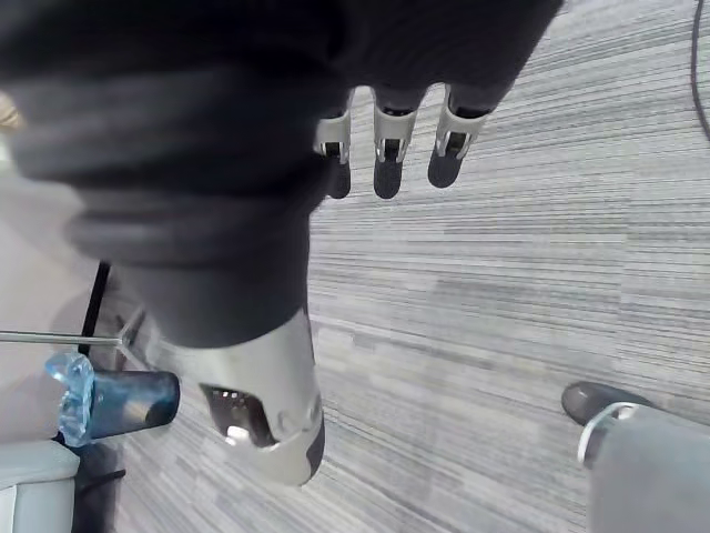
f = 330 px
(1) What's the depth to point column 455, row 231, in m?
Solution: The camera is 0.660 m from point column 455, row 231.
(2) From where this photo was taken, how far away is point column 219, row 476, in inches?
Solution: I'd estimate 37.6 in.
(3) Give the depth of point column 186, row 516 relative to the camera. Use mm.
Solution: I'd estimate 1006 mm.
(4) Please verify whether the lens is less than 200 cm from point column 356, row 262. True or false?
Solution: True
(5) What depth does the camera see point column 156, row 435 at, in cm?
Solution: 123.0 cm.
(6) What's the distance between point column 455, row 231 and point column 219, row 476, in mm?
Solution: Best guess: 919 mm.
